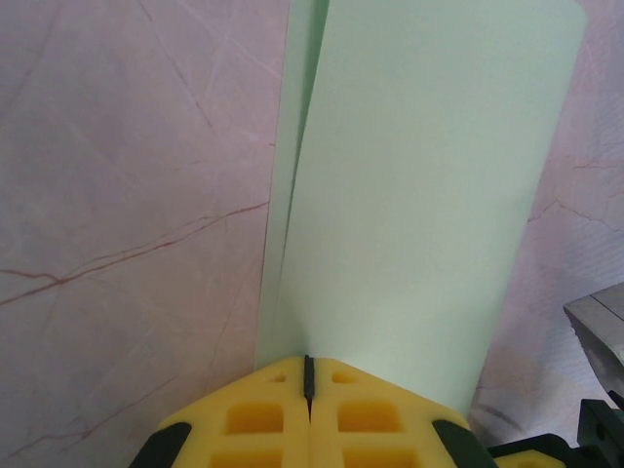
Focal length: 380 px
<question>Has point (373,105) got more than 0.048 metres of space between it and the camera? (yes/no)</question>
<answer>yes</answer>
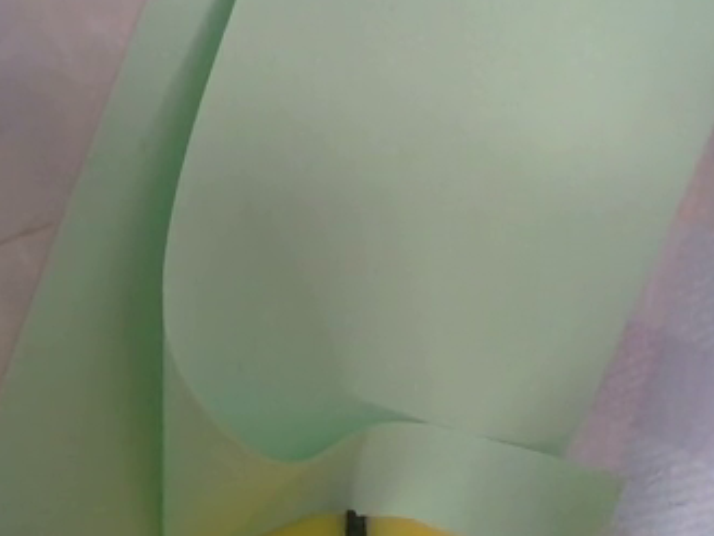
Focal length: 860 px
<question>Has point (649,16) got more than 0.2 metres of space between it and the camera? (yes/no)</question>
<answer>no</answer>
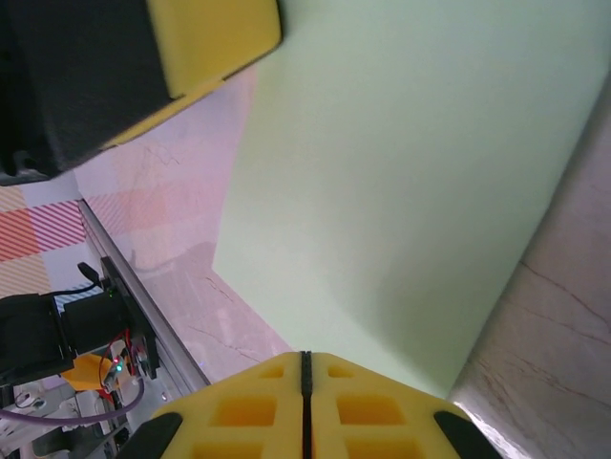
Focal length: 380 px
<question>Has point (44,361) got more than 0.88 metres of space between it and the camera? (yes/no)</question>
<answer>no</answer>
